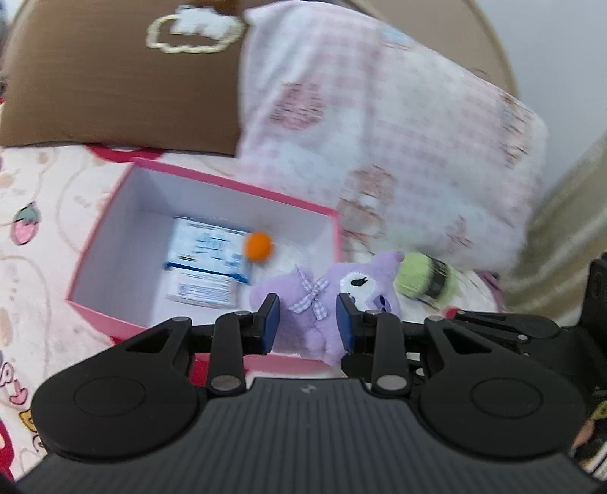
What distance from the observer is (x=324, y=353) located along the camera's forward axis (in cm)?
14.4

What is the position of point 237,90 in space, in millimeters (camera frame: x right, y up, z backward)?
(-107, 221, -390)

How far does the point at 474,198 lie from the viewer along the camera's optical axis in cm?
46.5

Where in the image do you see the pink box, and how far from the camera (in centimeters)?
(113, 212), 27.9 centimeters

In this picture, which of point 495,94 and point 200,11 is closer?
point 200,11

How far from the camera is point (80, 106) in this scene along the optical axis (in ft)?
1.11

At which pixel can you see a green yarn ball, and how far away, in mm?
[423,280], 434 mm

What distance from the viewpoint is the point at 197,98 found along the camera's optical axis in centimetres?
38.9

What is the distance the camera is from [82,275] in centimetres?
21.9

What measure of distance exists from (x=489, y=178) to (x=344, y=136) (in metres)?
0.30

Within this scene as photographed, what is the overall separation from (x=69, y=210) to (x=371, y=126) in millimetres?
498

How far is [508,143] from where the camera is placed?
425mm

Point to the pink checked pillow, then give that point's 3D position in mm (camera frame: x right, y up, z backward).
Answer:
(379, 125), at (112, 165, -403)

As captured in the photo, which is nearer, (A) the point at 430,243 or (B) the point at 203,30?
(B) the point at 203,30

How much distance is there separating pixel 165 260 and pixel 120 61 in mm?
341

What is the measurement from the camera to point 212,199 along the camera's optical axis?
36.9 cm

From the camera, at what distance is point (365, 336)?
0.10 metres

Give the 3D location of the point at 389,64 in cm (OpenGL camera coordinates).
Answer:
(12.6, 25.6, -36.1)

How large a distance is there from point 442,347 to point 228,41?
1.489 ft

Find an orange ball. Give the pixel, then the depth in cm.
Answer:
(259,246), 37.9 cm
